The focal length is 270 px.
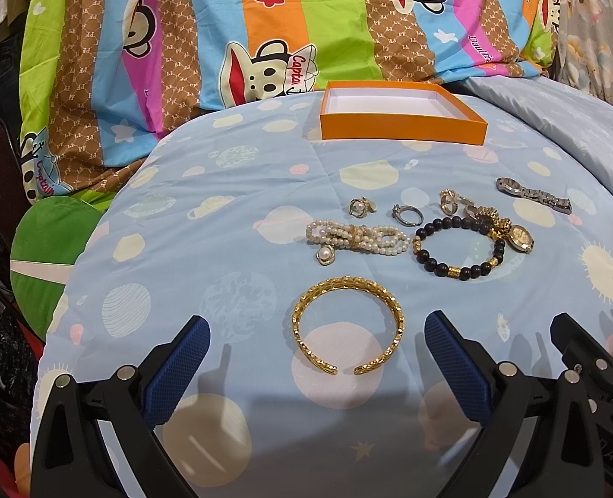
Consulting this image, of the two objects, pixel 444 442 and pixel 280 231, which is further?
pixel 280 231

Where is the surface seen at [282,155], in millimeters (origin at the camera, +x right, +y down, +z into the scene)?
(-27, -103, 278)

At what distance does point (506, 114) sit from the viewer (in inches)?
13.68

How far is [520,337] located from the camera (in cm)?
11.1

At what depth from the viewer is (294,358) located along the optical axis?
131 millimetres

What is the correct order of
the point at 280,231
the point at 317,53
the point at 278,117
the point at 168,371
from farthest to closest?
1. the point at 317,53
2. the point at 278,117
3. the point at 280,231
4. the point at 168,371

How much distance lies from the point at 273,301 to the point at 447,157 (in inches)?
9.02

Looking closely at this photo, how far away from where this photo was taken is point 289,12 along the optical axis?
409 millimetres

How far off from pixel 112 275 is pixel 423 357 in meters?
0.24

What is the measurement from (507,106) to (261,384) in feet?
1.90

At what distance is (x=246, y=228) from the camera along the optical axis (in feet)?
0.67

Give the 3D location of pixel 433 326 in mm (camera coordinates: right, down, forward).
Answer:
(55, 34, 102)

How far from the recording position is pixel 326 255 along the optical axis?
0.558 feet

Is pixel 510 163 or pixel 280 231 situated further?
pixel 510 163

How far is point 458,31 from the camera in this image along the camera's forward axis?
16.43 inches

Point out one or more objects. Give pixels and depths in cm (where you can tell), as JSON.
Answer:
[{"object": "gold cuff bangle", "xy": [349, 329]}, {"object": "silver watch", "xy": [533, 195], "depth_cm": 18.3}, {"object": "black bead bracelet", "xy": [458, 247]}, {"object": "empty orange box", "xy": [402, 113]}, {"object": "striped cartoon-monkey quilt", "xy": [272, 22], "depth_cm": 41.0}, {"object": "pearl bracelet", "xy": [358, 240]}]

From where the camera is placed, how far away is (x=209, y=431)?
10.6 cm

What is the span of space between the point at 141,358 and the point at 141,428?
111mm
